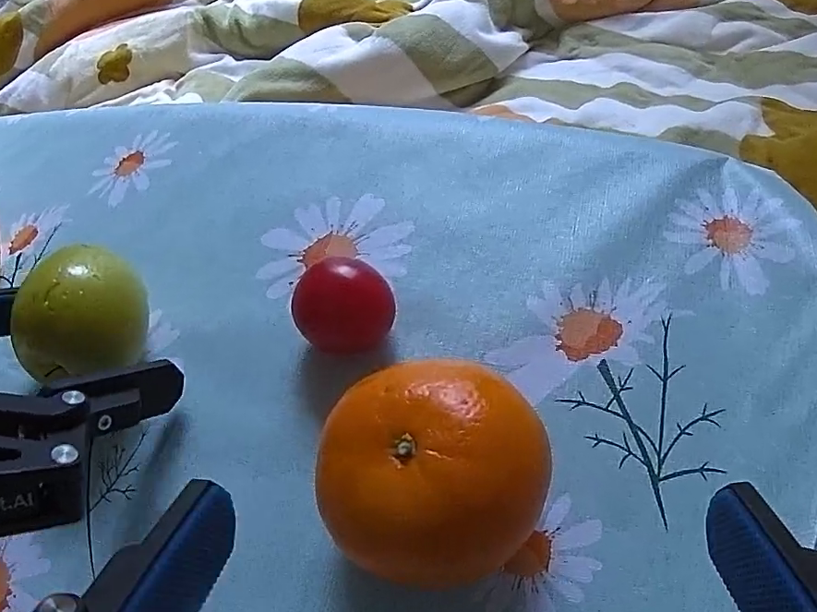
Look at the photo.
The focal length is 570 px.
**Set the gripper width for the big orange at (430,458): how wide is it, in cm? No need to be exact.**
6 cm

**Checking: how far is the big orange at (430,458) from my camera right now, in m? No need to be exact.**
0.12 m

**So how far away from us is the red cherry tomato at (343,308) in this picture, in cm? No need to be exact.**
17 cm

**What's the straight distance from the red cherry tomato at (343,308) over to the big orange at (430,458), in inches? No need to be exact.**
3 in

